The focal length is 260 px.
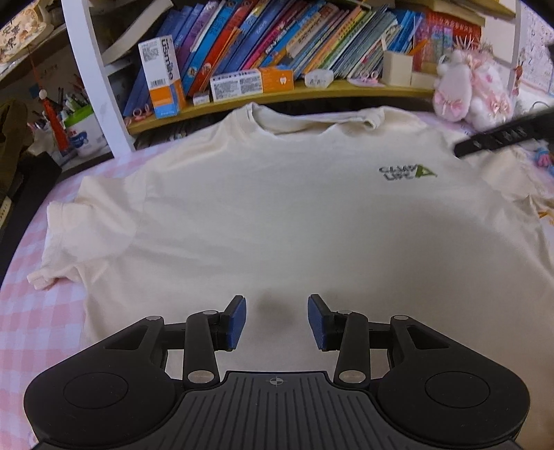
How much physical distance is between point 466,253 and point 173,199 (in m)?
0.316

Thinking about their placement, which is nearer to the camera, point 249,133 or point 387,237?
point 387,237

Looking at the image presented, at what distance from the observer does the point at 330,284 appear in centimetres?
19.1

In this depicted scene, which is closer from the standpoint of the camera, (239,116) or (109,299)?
(109,299)

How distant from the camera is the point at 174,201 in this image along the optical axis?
10.99 inches

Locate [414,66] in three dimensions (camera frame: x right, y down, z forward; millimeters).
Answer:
(305, -380, 421)

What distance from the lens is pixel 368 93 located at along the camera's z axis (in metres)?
0.417

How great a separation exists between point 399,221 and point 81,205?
423 millimetres

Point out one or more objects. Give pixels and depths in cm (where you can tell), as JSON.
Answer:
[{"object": "cream T-shirt", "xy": [260, 208], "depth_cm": 25.5}, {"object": "white post", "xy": [94, 76], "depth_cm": 27.7}, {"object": "black bar", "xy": [502, 135]}, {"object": "pink checked cloth", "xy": [38, 329]}, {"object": "pink plush toy", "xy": [467, 90], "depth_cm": 33.1}]

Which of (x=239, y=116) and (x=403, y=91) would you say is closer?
(x=239, y=116)

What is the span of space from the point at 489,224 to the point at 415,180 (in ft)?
0.342

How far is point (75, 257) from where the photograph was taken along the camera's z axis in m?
0.238

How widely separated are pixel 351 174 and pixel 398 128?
17.6 cm

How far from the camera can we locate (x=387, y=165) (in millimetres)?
290

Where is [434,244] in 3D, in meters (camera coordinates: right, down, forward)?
(0.144, 0.006, 0.206)

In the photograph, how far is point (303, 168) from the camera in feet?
0.975

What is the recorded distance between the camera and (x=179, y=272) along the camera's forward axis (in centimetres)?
21.1

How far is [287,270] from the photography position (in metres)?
0.204
